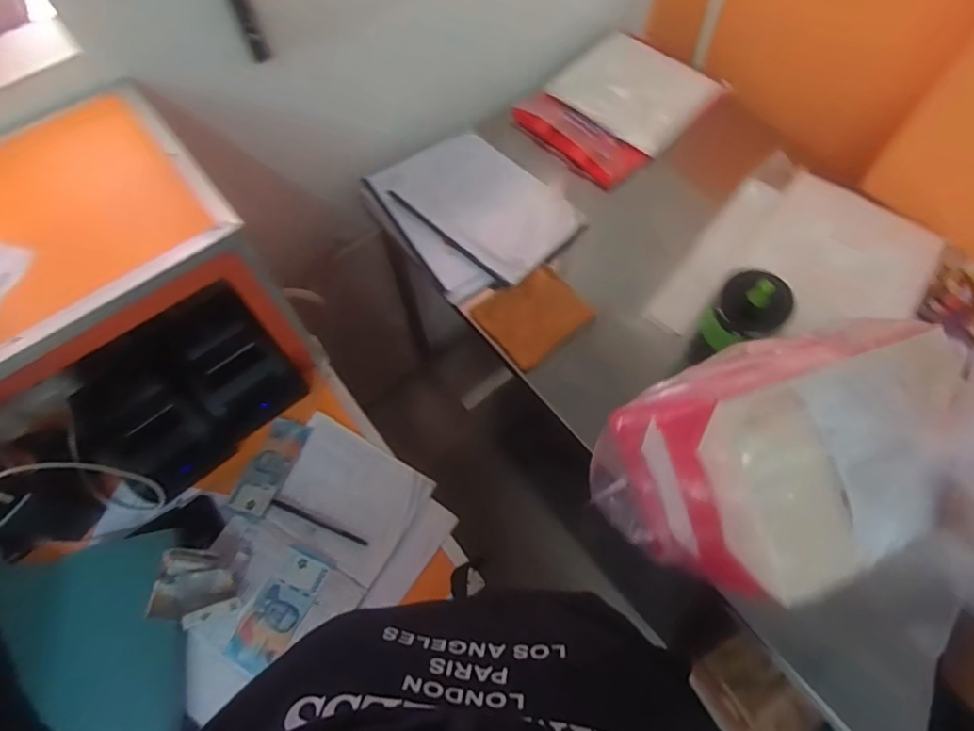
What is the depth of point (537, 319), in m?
0.864
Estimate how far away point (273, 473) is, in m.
0.769
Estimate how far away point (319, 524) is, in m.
0.736
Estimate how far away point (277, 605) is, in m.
0.691
